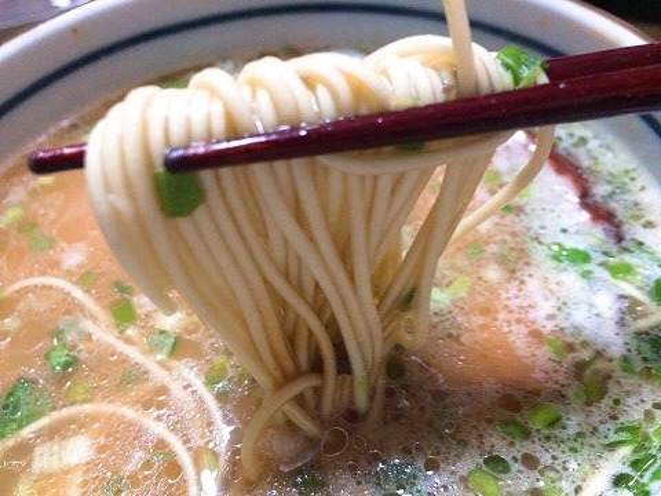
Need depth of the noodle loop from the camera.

Around 0.219m.

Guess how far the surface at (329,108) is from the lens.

Around 0.205m.

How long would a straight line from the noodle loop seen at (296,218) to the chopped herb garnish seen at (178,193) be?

Around 0.026m.

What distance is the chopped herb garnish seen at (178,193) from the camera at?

Around 0.205m.

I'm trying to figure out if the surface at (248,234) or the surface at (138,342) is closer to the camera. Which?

The surface at (248,234).

